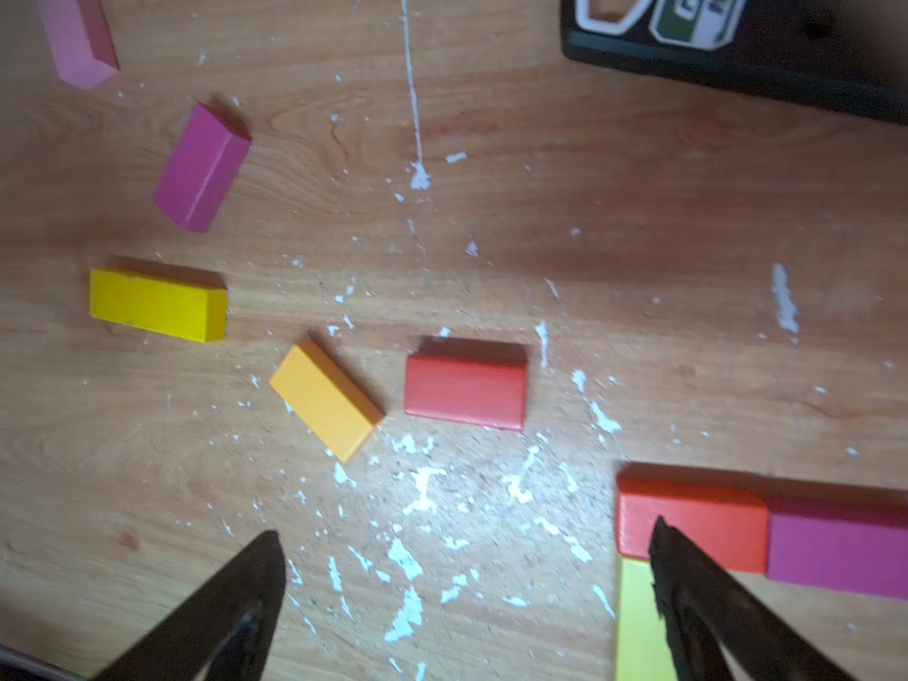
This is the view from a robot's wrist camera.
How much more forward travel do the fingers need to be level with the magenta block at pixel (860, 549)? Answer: 0.039 meters
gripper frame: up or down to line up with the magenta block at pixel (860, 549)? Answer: down
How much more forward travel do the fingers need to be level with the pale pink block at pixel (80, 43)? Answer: 0.207 meters
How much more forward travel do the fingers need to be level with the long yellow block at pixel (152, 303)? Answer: 0.149 meters
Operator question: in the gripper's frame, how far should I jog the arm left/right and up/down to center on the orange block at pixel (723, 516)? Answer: right: 0.108 meters, down: 0.051 meters
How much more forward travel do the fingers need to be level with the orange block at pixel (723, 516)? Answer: 0.052 meters
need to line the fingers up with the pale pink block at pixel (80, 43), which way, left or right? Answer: left
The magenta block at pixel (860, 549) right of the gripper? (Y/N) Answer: Y
